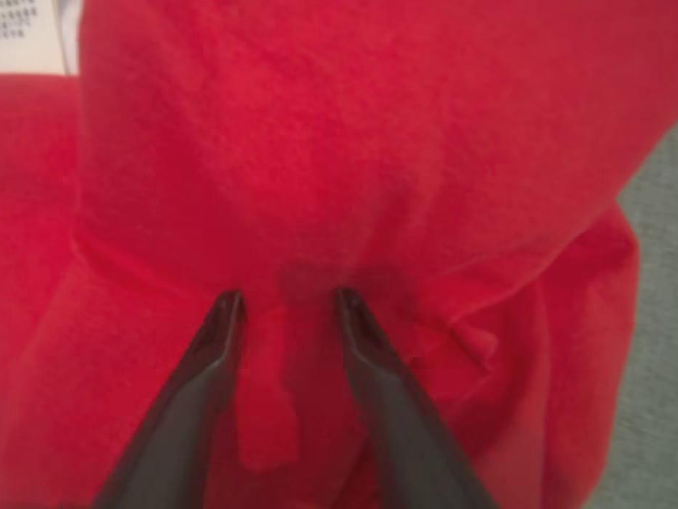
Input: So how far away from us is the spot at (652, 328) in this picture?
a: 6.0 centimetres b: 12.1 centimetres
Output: b
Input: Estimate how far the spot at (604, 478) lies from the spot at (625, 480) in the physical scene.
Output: 1.0 centimetres
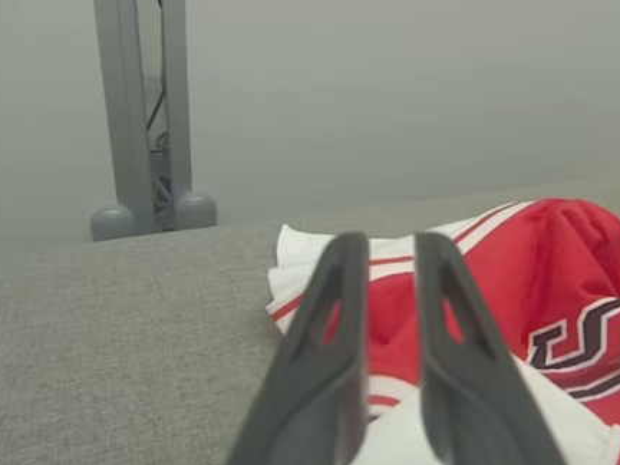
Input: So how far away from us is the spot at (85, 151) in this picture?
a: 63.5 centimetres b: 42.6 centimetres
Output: a
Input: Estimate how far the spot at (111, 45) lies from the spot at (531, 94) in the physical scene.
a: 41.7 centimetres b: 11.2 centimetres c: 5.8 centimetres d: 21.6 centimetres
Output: a
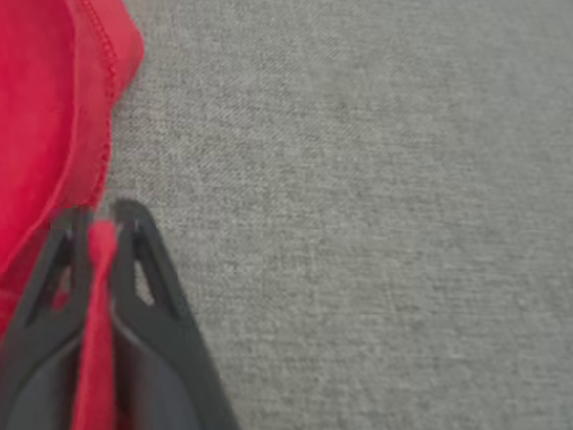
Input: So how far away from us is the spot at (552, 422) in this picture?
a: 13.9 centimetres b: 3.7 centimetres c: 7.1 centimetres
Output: a
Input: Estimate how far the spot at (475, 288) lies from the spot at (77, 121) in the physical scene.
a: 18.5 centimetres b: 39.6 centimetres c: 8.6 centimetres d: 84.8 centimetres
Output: c
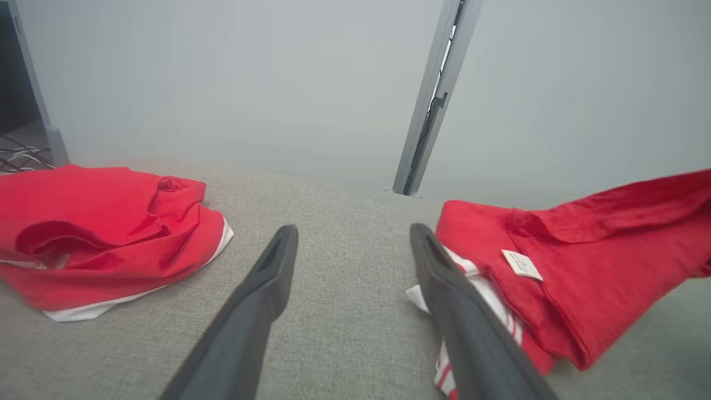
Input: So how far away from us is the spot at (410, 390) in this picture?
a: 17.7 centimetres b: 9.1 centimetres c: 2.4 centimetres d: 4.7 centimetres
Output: a
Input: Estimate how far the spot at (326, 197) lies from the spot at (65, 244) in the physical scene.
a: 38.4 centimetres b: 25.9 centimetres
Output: b
